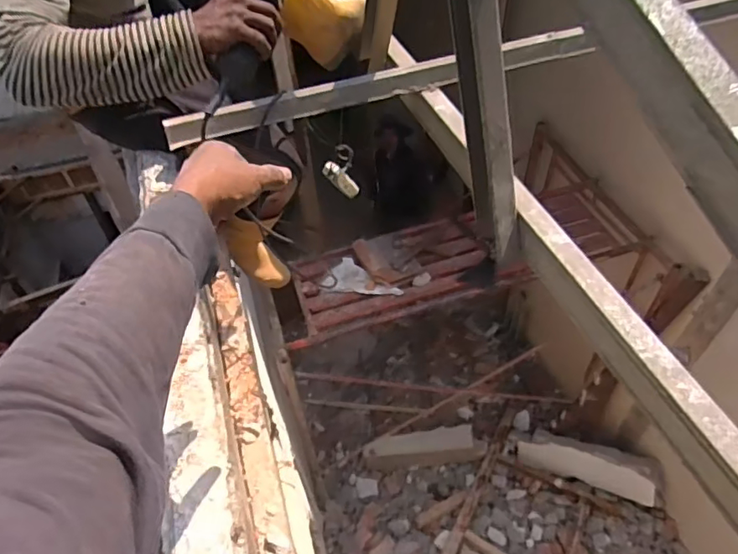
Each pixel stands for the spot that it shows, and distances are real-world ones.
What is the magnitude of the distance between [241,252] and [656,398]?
1.020m

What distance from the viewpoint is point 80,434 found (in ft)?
0.841

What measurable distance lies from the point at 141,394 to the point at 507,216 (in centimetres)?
69.9

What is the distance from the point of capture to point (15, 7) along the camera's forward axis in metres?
0.702

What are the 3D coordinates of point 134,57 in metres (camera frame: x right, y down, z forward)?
(-0.323, -0.302, 0.744)

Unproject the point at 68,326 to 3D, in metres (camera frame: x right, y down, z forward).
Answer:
(-0.160, 0.026, 0.286)

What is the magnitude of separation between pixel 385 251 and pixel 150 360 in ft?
7.483

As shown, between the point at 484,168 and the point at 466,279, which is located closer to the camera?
the point at 484,168

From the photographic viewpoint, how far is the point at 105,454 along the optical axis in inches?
10.01

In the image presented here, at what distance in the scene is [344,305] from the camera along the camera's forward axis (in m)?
2.473

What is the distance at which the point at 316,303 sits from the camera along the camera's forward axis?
2.481m

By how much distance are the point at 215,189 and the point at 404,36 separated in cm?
89.6

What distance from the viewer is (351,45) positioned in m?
1.275

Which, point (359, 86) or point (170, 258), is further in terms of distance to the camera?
point (359, 86)

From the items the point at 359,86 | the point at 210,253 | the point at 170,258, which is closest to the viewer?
the point at 170,258

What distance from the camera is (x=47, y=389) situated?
0.849 feet

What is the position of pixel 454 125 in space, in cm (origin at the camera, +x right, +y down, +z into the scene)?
(16.4, -29.4, 108.5)

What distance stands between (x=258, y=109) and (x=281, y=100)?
5.1cm

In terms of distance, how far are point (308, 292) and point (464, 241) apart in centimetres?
74.7

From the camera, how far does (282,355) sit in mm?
2299

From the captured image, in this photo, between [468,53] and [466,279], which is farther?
[466,279]

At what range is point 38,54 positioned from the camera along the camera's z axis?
28.75 inches

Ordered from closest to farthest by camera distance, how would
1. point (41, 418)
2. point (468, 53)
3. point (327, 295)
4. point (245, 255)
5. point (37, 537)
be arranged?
point (37, 537) → point (41, 418) → point (468, 53) → point (245, 255) → point (327, 295)
